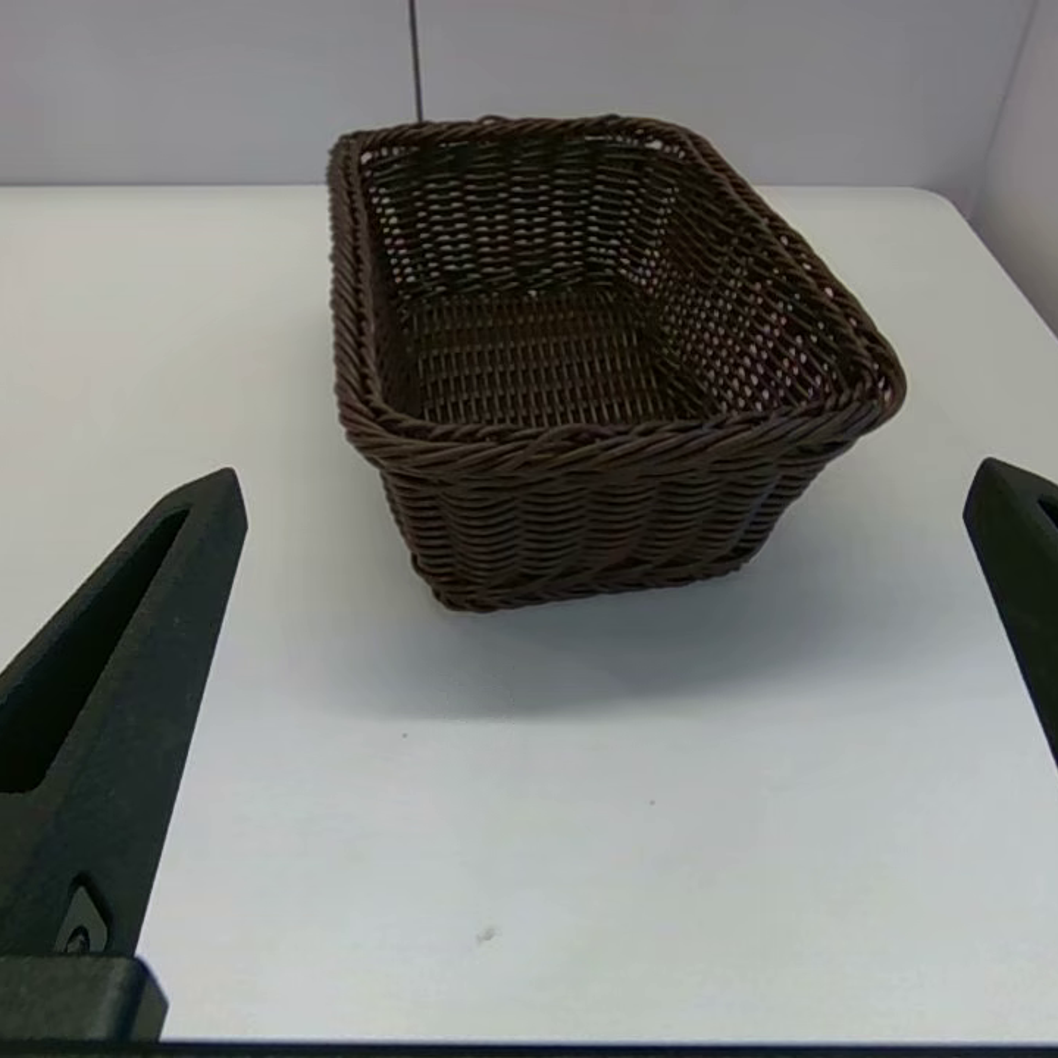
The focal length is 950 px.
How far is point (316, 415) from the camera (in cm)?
47.0
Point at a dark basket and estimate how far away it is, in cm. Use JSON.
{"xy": [614, 362], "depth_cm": 48.8}
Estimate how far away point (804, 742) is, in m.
0.315
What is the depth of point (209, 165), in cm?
68.3
